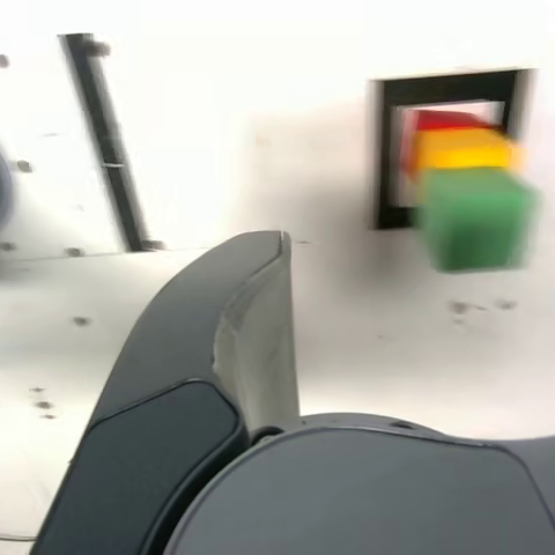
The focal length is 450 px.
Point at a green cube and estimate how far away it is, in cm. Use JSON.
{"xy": [476, 214], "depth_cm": 21.1}
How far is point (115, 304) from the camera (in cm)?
37.3
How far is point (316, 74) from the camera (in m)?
0.282
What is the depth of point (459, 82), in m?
0.286
